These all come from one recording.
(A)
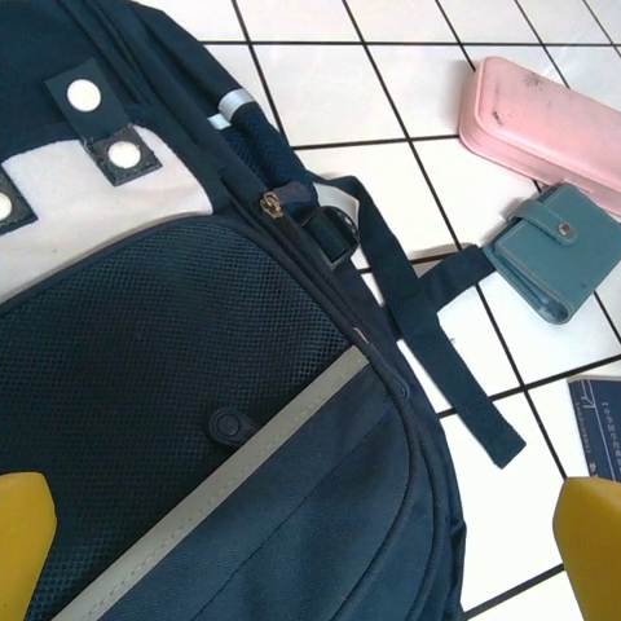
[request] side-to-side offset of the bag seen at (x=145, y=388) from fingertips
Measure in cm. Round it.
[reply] 6 cm to the left.
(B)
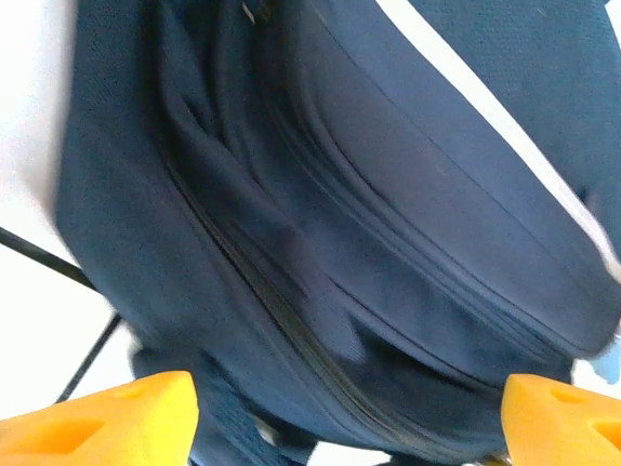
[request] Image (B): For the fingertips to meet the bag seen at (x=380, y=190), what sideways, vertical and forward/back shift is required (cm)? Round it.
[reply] 1 cm to the right, 3 cm up, 6 cm forward.
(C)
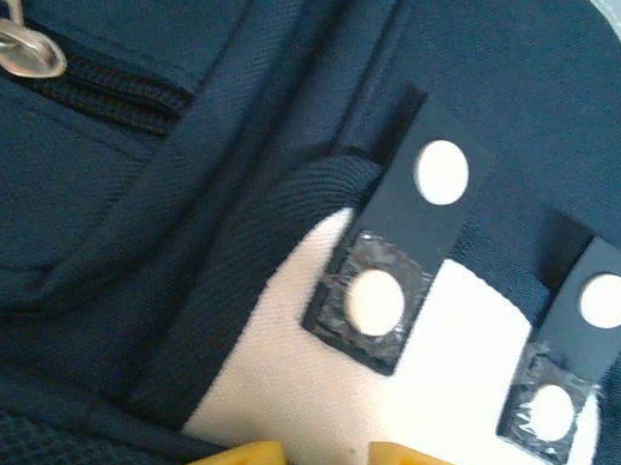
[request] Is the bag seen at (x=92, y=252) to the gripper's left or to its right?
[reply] Left.
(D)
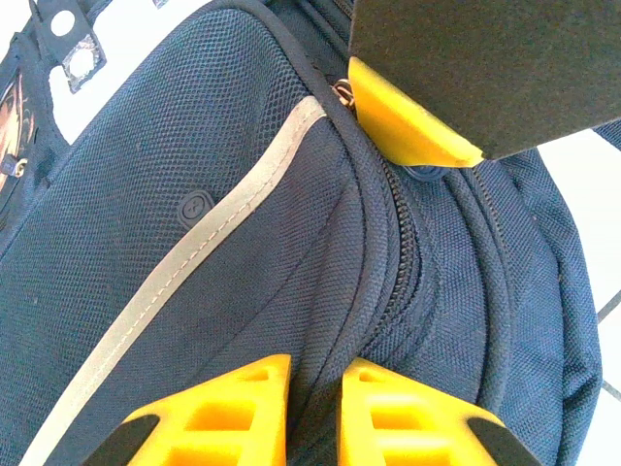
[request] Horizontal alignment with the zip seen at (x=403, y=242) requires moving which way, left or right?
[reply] Right.
